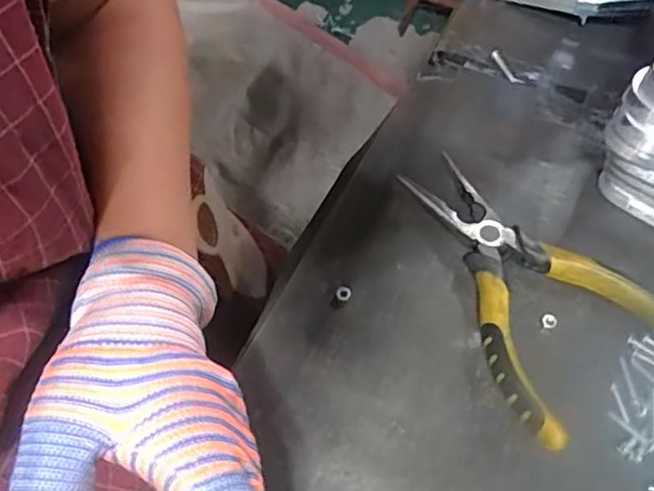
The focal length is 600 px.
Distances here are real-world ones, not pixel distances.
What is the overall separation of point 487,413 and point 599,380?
5.4 cm

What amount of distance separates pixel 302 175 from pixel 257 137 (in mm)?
147

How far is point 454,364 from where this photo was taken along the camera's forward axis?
28.4 centimetres

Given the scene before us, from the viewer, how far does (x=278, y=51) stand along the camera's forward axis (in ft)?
5.177

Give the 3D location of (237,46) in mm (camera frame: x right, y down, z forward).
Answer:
(-223, -496, 1485)

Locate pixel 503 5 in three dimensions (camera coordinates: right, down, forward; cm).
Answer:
(12.1, -16.5, 42.0)

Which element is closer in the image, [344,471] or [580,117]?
[344,471]

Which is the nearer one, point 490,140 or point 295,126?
point 490,140

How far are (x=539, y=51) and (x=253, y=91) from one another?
1.063 m

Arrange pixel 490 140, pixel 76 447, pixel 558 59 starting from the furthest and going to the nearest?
1. pixel 558 59
2. pixel 490 140
3. pixel 76 447

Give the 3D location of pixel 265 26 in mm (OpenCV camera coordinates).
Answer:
(-166, -590, 1615)

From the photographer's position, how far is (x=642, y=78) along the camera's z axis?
27.3 cm

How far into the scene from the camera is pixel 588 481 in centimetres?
25.9

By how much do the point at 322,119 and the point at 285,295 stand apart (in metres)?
1.178

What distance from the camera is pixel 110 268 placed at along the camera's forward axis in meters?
0.229

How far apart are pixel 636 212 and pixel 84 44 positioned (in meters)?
0.300

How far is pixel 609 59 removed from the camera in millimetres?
391

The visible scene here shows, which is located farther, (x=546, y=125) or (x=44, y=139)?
(x=546, y=125)

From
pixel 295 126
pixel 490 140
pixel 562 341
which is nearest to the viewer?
pixel 562 341

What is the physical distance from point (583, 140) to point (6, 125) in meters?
0.301

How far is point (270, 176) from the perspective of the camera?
1314 mm

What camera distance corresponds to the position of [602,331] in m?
0.291

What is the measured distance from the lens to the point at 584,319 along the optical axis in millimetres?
294
